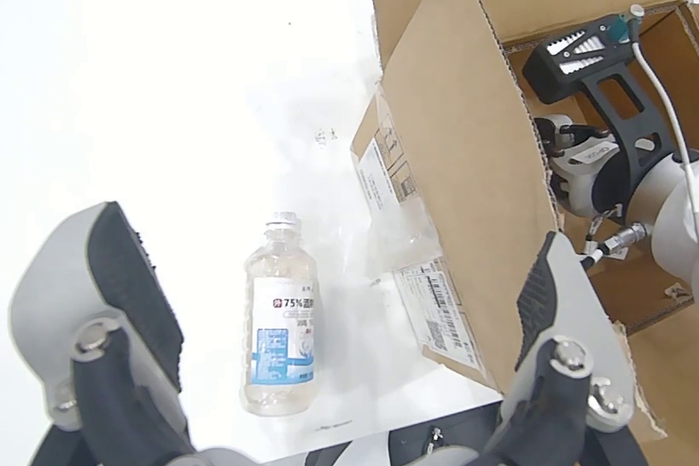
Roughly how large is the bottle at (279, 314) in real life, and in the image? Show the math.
Real size ≈ 18.9 cm
Edges: (279, 212), (279, 415)
Apparent size = 415 - 212 = 203 px
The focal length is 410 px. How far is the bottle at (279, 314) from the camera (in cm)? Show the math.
Distance from the camera = focal length · real size / apparent size = 410 · 18.9 / 203 = 38.2 cm
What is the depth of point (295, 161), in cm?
44.1
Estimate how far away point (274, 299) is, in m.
0.36
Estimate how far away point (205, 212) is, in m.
0.42
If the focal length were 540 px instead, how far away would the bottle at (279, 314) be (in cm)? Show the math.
Distance from the camera = focal length · real size / apparent size = 540 · 18.9 / 203 = 50.3 cm
